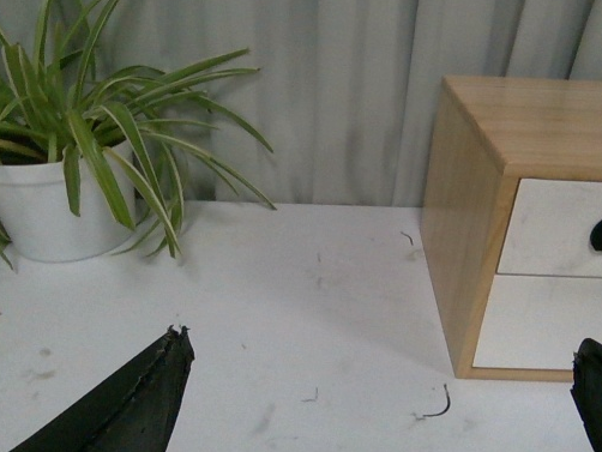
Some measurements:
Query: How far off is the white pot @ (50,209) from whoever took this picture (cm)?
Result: 53 cm.
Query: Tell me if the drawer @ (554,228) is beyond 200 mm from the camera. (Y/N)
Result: Y.
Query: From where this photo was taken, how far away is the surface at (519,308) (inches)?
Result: 15 in.
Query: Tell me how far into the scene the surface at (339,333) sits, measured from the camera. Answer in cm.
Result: 48 cm.
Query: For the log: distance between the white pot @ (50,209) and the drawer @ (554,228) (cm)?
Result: 49 cm.
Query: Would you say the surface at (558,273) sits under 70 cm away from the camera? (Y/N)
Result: Y.
